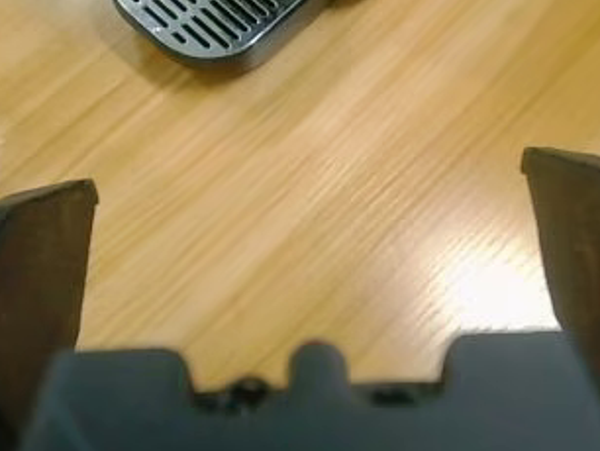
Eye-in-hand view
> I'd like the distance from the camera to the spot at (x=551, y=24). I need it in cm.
30.4 centimeters
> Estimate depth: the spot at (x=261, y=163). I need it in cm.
27.3 centimeters
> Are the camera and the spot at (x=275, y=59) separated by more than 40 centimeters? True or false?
false
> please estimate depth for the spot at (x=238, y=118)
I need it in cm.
27.9 centimeters
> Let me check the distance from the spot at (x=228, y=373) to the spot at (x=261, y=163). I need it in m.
0.096 meters
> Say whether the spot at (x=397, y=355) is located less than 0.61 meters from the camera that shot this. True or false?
true
